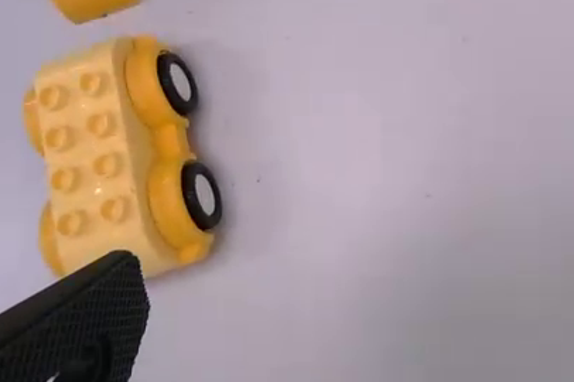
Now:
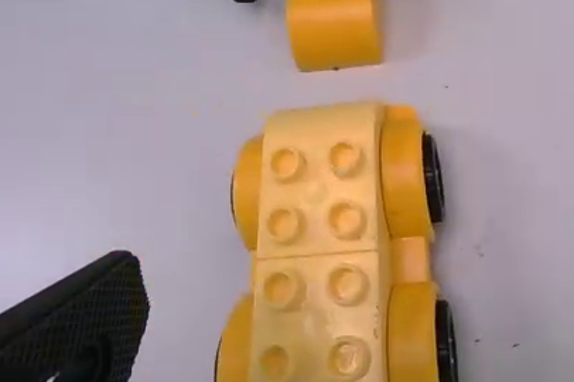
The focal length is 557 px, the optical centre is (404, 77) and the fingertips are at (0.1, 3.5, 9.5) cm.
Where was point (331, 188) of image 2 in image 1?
[86, 106]
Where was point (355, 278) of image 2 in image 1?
[113, 160]
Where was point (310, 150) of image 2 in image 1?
[67, 84]
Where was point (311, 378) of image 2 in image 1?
[94, 227]
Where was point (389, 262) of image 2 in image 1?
[149, 144]
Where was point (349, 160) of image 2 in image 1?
[95, 85]
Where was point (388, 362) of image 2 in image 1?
[149, 207]
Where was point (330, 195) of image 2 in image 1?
[86, 111]
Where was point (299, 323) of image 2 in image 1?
[78, 196]
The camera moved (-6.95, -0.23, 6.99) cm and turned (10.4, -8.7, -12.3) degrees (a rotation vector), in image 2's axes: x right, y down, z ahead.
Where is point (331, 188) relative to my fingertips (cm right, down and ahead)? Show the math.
Match in image 1: (86, 106)
Lens distortion: small
Without the rotation = (86, 106) rotated by (-10.4, 8.7, 12.3) degrees = (176, 146)
Disparity in x = 176 − 331 = -155 px
Pixels from centre = 176 − 404 = -228 px
Depth = (focal length × move right − pixels from centre × move ahead) / disparity = (557 × (-6.95) − (-228) × 6.99) / (-155) = (-3871.15 − (-1593.72)) / (-155) = -2277.43 / (-155) = 14.7 cm
Right of the camera = (x − centre x) × depth / focal length = (331 − 404) × 14.7 / 557 = -1.9 cm
Down from the camera = (y − centre y) × depth / focal length = (188 − 77) × 14.7 / 557 = 2.9 cm
From the fingertips = (right, down, depth) − fingertips = (-1.9, 2.9, 14.7) − (0.1, 3.5, 9.5) = (-2.0, -0.6, 5.2) cm
Would the fingertips close on that exact spot? no
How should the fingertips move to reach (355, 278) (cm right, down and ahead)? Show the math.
Match in image 1: (113, 160)
Lens distortion: small
Without the rotation = (113, 160) rotated by (-10.4, 8.7, 12.3) degrees = (185, 203)
Disparity in x = 185 − 355 = -170 px
Pixels from centre = 185 − 404 = -219 px
Depth = (focal length × move right − pixels from centre × move ahead) / disparity = (557 × (-6.95) − (-219) × 6.99) / (-170) = (-3871.15 − (-1530.81)) / (-170) = -2340.34 / (-170) = 13.8 cm
Right of the camera = (x − centre x) × depth / focal length = (355 − 404) × 13.8 / 557 = -1.2 cm
Down from the camera = (y − centre y) × depth / focal length = (278 − 77) × 13.8 / 557 = 5.0 cm
From the fingertips = (right, down, depth) − fingertips = (-1.2, 5.0, 13.8) − (0.1, 3.5, 9.5) = (-1.3, 1.5, 4.3) cm
Would the fingertips close on that exact spot? no
